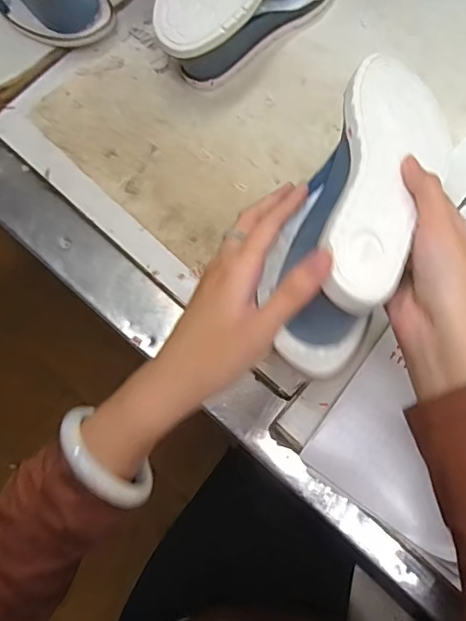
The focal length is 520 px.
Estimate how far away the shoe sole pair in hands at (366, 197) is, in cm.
36.3
